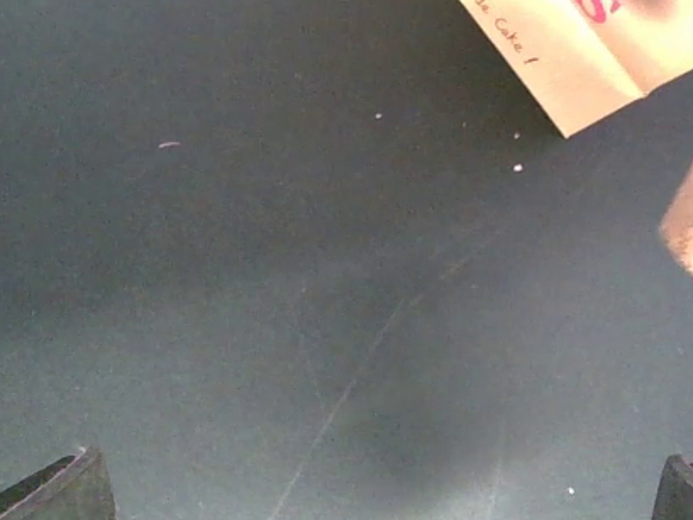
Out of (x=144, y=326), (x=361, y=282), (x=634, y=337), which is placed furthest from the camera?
(x=634, y=337)

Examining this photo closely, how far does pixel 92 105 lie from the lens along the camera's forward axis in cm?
27.0

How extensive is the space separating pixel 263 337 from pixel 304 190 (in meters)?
0.067

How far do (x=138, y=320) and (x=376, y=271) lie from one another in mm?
104

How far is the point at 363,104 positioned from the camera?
31.4 centimetres

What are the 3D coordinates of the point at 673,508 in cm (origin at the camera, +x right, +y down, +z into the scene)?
(4.4, 3.4, 8.7)

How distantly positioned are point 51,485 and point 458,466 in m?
0.241

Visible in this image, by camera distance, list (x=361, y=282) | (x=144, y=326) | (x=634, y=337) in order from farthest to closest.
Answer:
(x=634, y=337)
(x=361, y=282)
(x=144, y=326)

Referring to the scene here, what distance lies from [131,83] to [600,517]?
294 mm

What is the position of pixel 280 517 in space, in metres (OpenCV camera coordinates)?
(-0.026, 0.103, 0.265)

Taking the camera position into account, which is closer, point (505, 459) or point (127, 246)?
point (127, 246)

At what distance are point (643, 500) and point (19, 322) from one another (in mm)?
299

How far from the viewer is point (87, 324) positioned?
0.254m

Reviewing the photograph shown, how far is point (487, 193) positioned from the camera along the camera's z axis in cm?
33.0

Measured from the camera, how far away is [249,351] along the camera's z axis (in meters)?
0.273

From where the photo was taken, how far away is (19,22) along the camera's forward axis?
266 mm

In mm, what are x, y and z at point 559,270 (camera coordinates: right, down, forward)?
(110, 5, 337)

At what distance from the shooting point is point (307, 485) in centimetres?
27.1

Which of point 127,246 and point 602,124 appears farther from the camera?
point 602,124

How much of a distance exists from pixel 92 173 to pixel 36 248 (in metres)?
0.036

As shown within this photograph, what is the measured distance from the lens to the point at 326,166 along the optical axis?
0.988ft

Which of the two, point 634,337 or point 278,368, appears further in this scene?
point 634,337

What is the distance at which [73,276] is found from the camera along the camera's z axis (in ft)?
0.838
